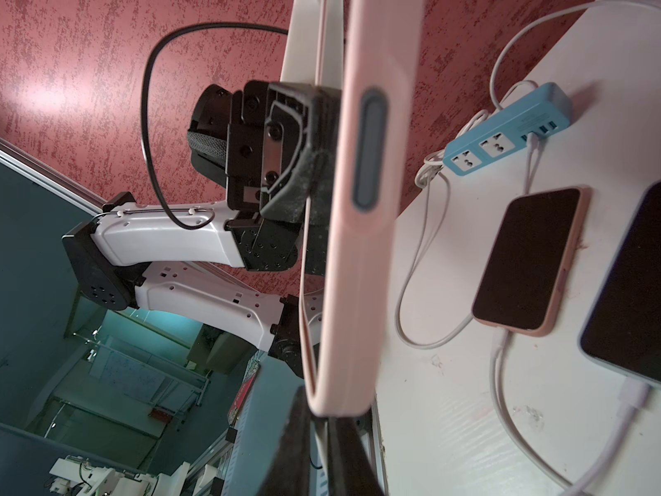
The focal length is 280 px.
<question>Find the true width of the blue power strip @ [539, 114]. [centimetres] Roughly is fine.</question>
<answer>about 6 cm</answer>
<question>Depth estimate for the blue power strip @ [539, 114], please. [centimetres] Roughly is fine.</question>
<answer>about 34 cm</answer>
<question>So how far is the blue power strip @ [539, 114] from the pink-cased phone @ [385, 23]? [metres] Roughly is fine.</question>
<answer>about 0.41 m</answer>
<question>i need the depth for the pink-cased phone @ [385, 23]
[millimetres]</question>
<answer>about 45 mm</answer>
